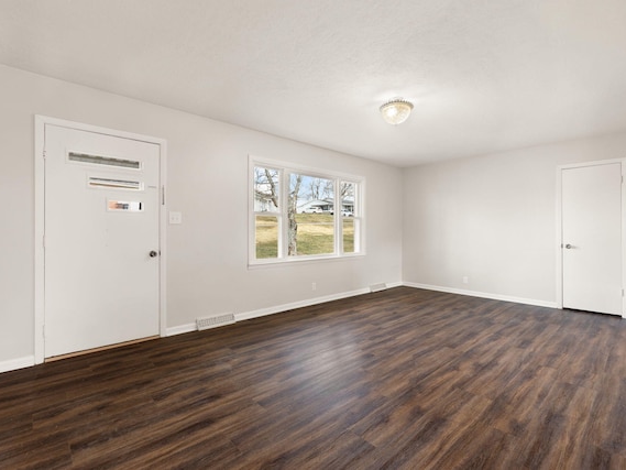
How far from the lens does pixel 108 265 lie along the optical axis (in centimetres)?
313

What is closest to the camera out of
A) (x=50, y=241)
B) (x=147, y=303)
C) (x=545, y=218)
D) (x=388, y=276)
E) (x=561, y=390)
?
(x=561, y=390)

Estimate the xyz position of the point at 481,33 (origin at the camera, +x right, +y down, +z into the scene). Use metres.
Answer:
(1.17, -1.40, 2.17)

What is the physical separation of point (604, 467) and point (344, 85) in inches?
124

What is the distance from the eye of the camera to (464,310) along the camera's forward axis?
15.1 ft

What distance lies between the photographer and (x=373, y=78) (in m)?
2.80

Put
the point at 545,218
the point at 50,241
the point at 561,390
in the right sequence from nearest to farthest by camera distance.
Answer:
the point at 561,390 < the point at 50,241 < the point at 545,218

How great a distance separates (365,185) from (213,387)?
449 centimetres

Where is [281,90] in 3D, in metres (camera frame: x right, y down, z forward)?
(-0.31, -1.42, 3.06)

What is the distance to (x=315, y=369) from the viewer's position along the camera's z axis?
8.82 ft

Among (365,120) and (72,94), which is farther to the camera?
(365,120)

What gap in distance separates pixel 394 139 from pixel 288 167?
5.38 feet

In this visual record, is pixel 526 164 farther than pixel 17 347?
Yes

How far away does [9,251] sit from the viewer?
2647 mm

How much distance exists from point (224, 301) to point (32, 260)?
195 centimetres

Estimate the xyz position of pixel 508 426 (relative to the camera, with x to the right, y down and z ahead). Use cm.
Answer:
(120, 117, 191)

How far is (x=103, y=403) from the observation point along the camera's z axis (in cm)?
215

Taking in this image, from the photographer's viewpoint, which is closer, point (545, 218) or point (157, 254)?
point (157, 254)

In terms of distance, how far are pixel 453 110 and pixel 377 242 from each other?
3.08m

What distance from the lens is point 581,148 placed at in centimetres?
458

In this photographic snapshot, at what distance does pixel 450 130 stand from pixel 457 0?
8.53ft

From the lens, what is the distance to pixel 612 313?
4338 millimetres

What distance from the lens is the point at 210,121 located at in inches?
151
